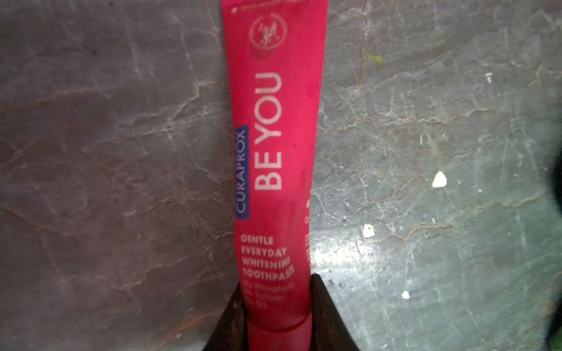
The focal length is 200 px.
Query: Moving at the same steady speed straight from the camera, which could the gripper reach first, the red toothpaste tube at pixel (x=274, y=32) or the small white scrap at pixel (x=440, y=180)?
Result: the red toothpaste tube
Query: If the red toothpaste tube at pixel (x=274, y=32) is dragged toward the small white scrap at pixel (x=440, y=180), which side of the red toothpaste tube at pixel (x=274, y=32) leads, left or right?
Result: right
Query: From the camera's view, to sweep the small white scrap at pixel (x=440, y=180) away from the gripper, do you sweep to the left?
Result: no
